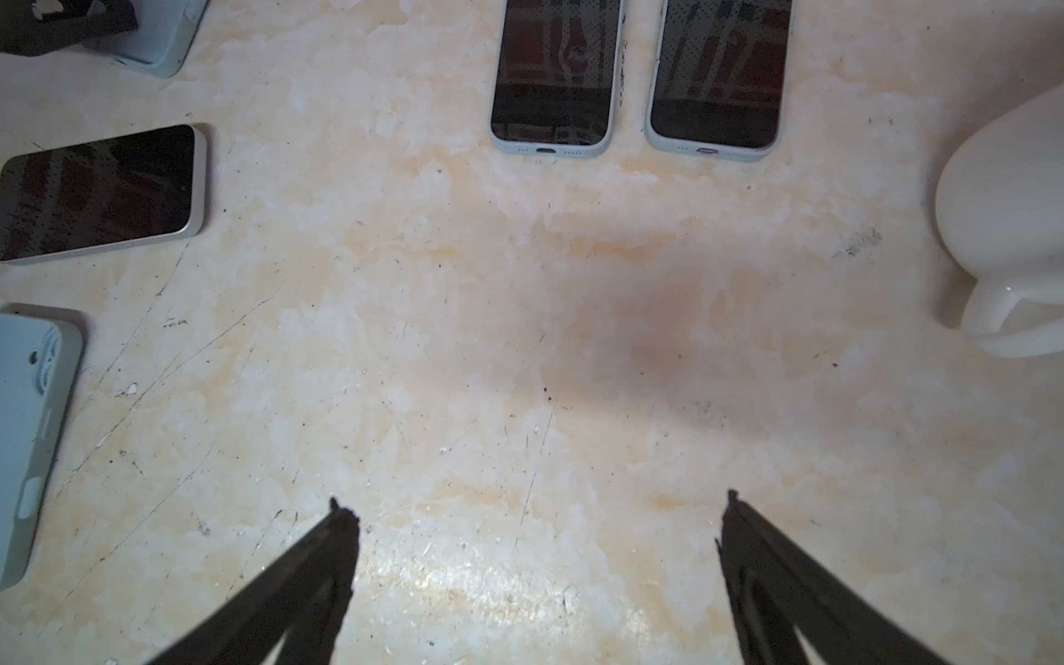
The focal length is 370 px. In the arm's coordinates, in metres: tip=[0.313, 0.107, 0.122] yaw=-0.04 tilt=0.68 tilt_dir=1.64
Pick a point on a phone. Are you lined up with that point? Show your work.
Phone: at (559, 40)
Where the gripper would land if lowered vertically: (553, 468)
Error right in the image ≈ 0.008 m
Error up in the image ≈ 0.232 m
Image right, in the arm's axes = (cos(yaw), sin(yaw)) = (cos(-0.04), sin(-0.04)) = (0.999, -0.040)
Image up, in the arm's axes = (-sin(yaw), cos(yaw)) = (0.040, 0.999)
Move = error right * image right + error up * image up = 0.008 * (0.999, -0.040) + 0.232 * (0.040, 0.999) = (0.017, 0.231) m
New position = tip + move = (0.313, 0.107) + (0.017, 0.231) = (0.330, 0.338) m
Distance to move = sqrt(0.017^2 + 0.231^2) = 0.232 m
Lined up (within 0.02 m)? 0.232 >= 0.02, so no
